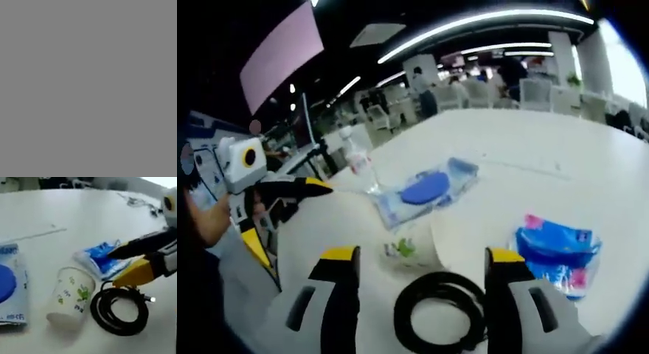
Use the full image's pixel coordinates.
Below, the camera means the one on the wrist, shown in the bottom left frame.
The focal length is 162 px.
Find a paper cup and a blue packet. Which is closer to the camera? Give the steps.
Paper cup: pixel (69, 295), depth ≈ 22.1 cm
Blue packet: pixel (101, 257), depth ≈ 37.7 cm
Comparison: 22.1 < 37.7
Closer: paper cup
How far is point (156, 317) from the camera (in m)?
0.271
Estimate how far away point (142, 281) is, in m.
0.177
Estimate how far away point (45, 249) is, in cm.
41.6
